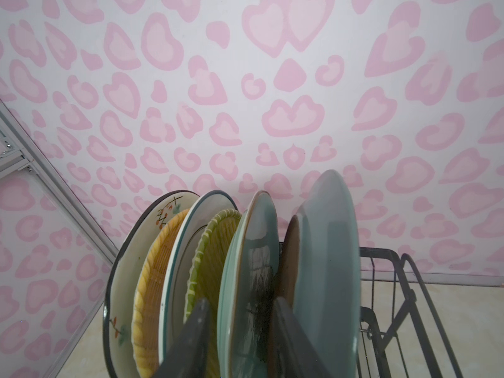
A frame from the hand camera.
Which direction, left or right, would you tug the plate at (126, 266) to get it farther from the middle of the image?
1: right 2: left
=> 2
If the image is split into two equal columns numbered 0 and 1 from the right, which holds the plate at (126, 266), column 0 or column 1?
1: column 1 2: column 0
=> 1
